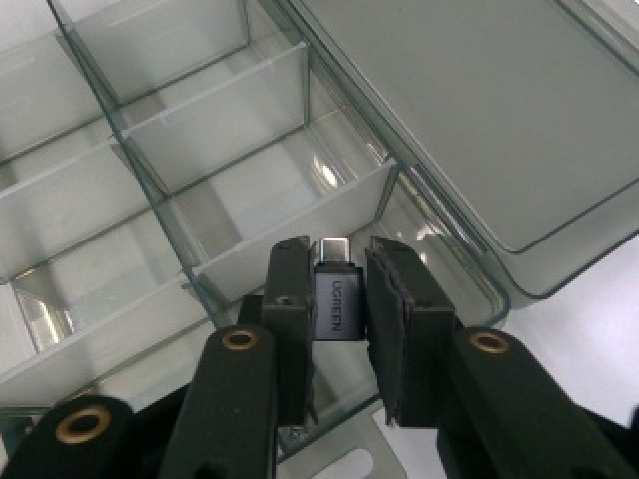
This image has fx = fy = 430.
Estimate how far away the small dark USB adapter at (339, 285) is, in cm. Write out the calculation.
True span ≈ 2.3 cm
Opposite edges: (339, 238), (339, 340)
Span in pixels = 340 − 238 = 102 px
Depth = focal length × true span / span in pixels = 430 × 2.3 / 102 = 9.7 cm
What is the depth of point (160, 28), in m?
0.16
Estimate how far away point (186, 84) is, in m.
0.18
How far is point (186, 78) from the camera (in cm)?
18.1
